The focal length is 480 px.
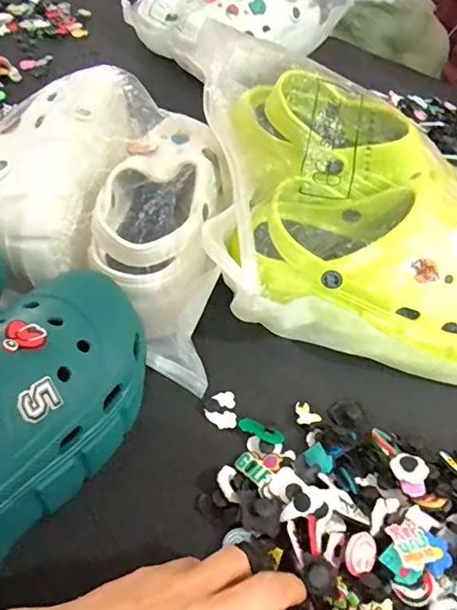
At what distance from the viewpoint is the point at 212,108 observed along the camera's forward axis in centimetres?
38.9

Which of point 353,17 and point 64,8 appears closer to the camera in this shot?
point 64,8

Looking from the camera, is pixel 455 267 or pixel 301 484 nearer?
pixel 301 484

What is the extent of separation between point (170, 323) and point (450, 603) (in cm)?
26.5

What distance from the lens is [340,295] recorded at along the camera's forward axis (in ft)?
1.28

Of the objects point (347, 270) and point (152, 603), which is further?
point (347, 270)

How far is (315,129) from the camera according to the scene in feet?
1.32

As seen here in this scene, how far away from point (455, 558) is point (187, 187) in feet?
1.06

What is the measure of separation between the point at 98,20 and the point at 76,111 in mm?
475

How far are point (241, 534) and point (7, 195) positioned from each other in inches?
12.30

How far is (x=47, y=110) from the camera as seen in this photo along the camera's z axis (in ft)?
1.43

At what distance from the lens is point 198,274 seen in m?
0.40

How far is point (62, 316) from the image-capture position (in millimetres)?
314

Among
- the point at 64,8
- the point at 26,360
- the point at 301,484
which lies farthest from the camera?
the point at 64,8

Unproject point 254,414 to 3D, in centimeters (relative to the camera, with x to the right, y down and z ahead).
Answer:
(2.1, 8.8, 38.6)

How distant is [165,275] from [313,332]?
0.14 m

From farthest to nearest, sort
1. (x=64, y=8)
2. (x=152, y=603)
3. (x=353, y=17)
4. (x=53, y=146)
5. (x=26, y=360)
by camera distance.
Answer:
(x=353, y=17)
(x=64, y=8)
(x=53, y=146)
(x=26, y=360)
(x=152, y=603)

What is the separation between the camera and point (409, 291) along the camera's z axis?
0.38m

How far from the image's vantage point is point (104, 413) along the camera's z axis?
30.4 cm

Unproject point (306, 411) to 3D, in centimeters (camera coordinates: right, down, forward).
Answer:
(6.0, 8.4, 38.0)

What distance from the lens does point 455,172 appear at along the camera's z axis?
422mm

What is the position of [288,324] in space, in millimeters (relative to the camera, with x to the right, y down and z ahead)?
(49, 17, 407)
